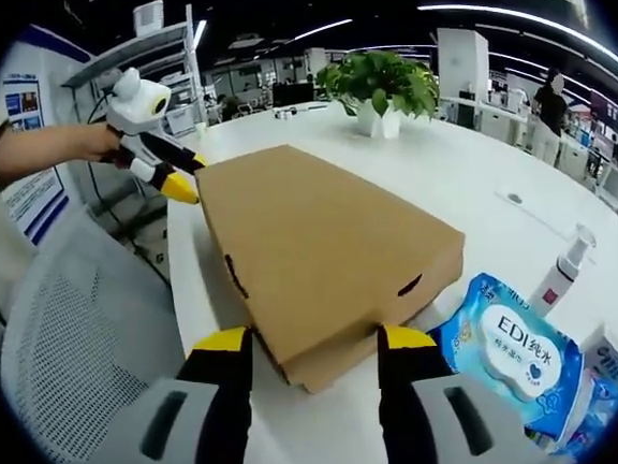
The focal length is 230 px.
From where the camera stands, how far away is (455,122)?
132.48 inches

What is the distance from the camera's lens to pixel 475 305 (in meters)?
0.147

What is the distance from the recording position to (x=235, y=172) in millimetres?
238

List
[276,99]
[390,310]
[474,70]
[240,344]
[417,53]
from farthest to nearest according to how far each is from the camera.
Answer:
1. [417,53]
2. [474,70]
3. [276,99]
4. [390,310]
5. [240,344]

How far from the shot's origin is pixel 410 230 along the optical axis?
139mm

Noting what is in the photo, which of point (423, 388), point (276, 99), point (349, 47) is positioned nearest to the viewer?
point (423, 388)

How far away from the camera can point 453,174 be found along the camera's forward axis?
0.413 metres

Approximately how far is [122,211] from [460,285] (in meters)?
1.907

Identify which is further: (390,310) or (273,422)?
(273,422)

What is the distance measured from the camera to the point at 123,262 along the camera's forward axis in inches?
8.03

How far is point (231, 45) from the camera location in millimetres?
4214

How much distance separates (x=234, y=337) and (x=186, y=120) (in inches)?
92.09

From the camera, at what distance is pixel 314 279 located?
0.117m

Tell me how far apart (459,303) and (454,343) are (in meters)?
0.085

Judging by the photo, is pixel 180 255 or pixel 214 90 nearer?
pixel 180 255

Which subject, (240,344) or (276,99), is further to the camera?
(276,99)

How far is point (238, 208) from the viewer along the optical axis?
176 millimetres

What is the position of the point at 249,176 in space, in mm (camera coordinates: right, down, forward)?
(-61, -57, 223)

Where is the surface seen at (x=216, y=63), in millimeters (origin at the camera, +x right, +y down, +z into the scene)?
(-2589, -4617, 4567)

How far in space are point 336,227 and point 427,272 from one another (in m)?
0.065

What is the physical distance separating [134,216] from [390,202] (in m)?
1.682

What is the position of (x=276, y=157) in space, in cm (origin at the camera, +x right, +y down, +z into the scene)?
(-4.0, -9.1, 26.3)

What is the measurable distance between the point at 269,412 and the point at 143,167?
27.9cm
